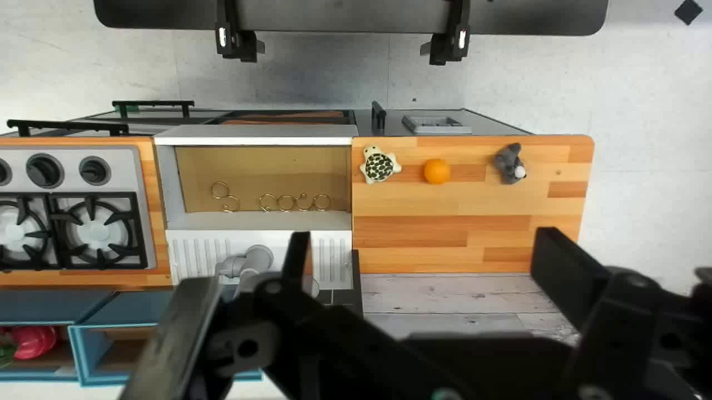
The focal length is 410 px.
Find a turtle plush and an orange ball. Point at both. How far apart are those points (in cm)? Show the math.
Turtle plush: at (381, 165), depth ≈ 67.1 cm
Orange ball: at (436, 170), depth ≈ 66.0 cm
Difference in the image plane ≈ 8.8 cm
Depth difference = 67.1 − 66.0 = 1.1 cm
Straight-line distance = √(difference in the image plane² + depth difference²) = √(8.8² + 1.1²) = 8.9 cm
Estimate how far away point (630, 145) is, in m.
1.233
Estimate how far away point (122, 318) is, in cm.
63.7
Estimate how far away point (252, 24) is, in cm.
49.8
